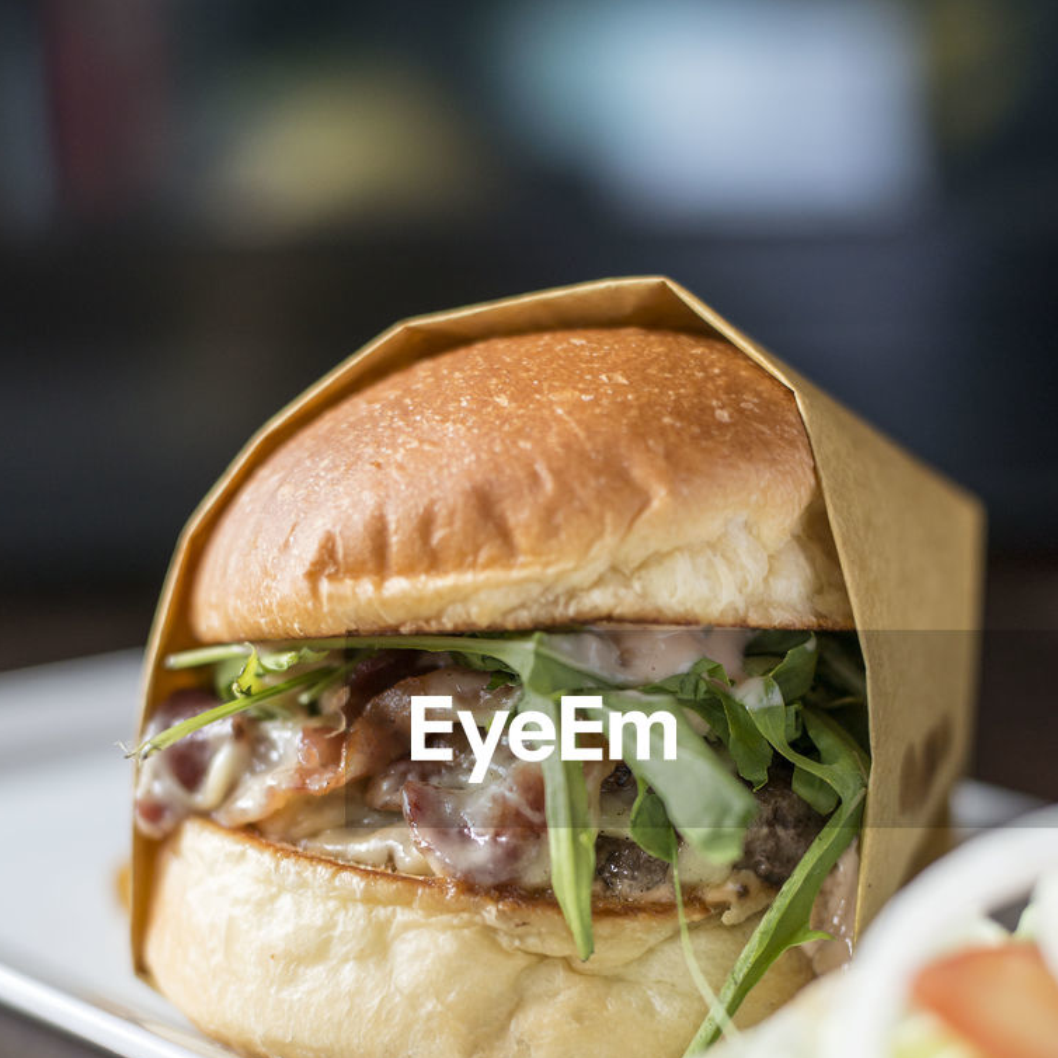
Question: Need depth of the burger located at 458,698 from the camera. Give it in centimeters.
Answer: 38.0cm

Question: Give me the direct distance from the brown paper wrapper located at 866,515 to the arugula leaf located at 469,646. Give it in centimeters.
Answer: 6.9cm

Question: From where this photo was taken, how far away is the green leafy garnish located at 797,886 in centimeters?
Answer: 37.5cm

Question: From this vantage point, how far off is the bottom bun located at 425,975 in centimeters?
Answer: 36.9cm

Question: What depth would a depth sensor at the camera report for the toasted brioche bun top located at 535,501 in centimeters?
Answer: 35.7cm

